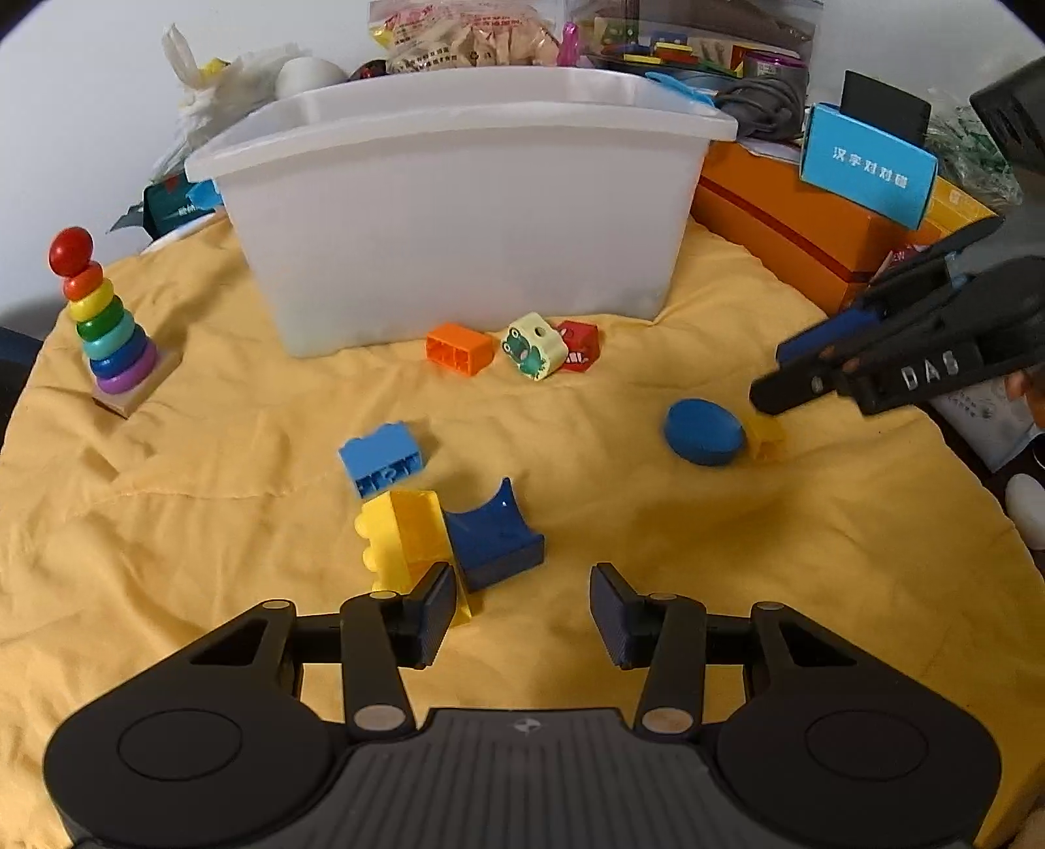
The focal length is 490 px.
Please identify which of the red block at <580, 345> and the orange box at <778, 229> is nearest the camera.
red block
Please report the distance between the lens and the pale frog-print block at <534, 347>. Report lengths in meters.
0.231
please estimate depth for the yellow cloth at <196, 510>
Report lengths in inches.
7.2
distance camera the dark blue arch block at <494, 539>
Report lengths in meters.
0.168
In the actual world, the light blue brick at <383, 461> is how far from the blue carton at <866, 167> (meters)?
0.345
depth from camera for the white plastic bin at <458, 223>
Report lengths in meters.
0.209
